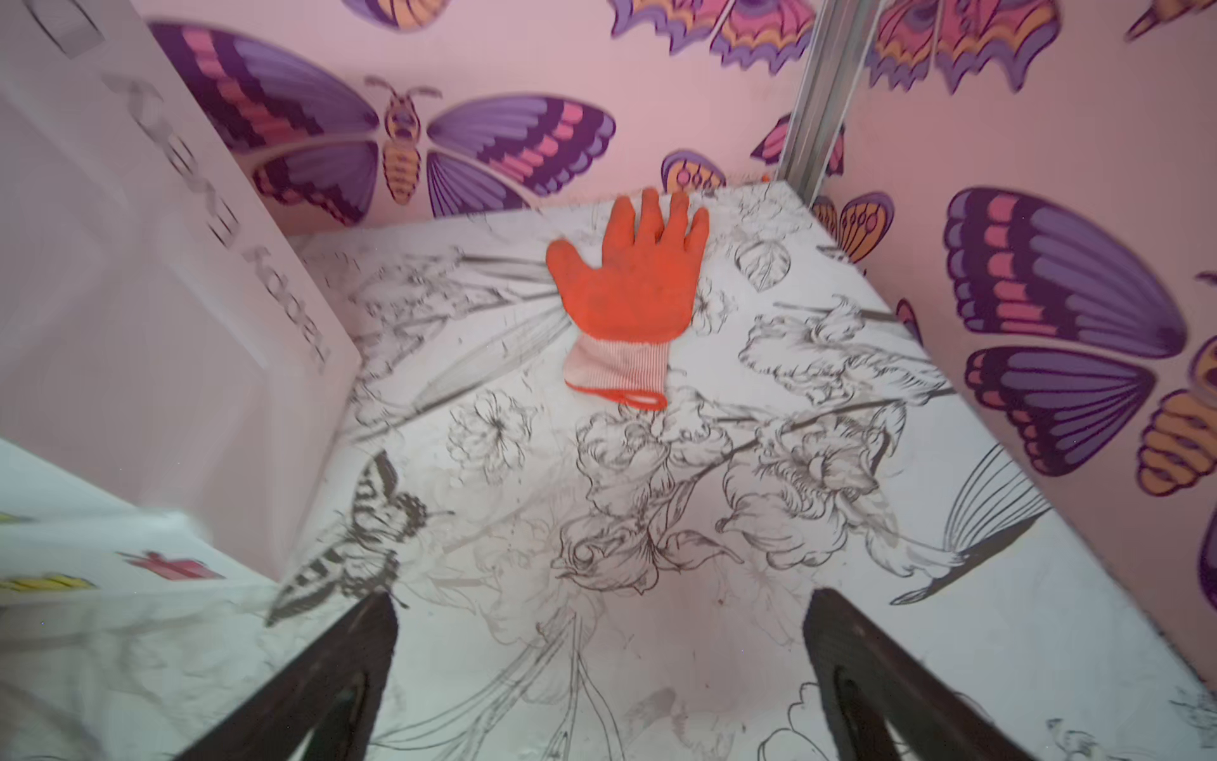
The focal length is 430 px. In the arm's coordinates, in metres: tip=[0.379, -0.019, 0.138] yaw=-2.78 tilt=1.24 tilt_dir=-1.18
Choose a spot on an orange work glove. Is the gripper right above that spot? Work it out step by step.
Orange work glove: at (632, 285)
Where the gripper would land: (620, 713)
Offset right in the picture ≈ 0.016 m
Offset up in the picture ≈ 0.244 m
Picture right, in the arm's axes = (cos(yaw), sin(yaw)) = (cos(-2.78), sin(-2.78)) = (-0.935, -0.354)
Picture up, in the arm's axes = (-sin(yaw), cos(yaw)) = (0.354, -0.935)
Move = offset right · picture right + offset up · picture up = 0.016 · (-0.935, -0.354) + 0.244 · (0.354, -0.935) = (0.071, -0.234) m
Goal = tip + move = (0.379, -0.019) + (0.071, -0.234) = (0.450, -0.253) m
Distance to move = √(0.071² + (-0.234)²) = 0.245 m
Lined up (within 0.02 m)? 0.245 ≥ 0.02, so no
